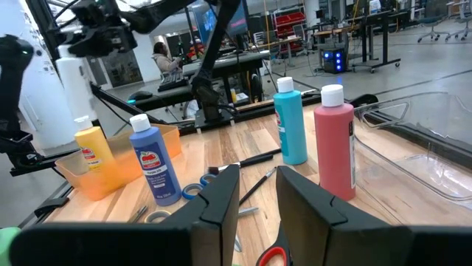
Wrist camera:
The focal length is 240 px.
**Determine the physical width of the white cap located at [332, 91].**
0.026m.

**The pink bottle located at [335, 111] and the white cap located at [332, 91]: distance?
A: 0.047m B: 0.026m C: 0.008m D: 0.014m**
B

